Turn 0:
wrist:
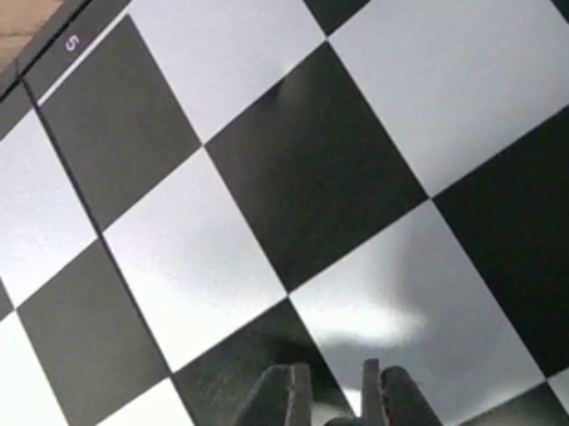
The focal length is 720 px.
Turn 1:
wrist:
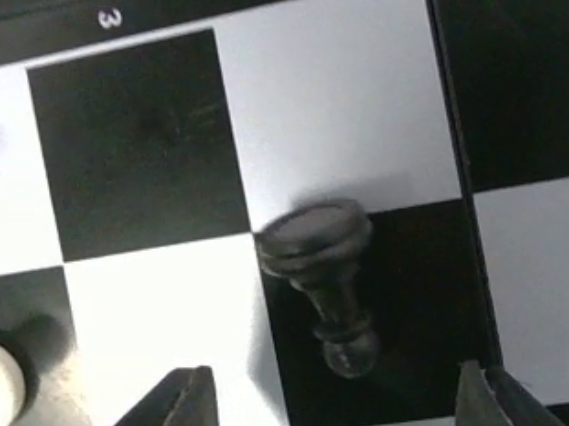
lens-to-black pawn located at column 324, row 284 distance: 10.5 centimetres
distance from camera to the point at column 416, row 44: 10.0 centimetres
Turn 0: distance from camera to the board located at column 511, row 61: 10.2 centimetres
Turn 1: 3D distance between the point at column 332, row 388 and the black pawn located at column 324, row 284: 1.7 centimetres
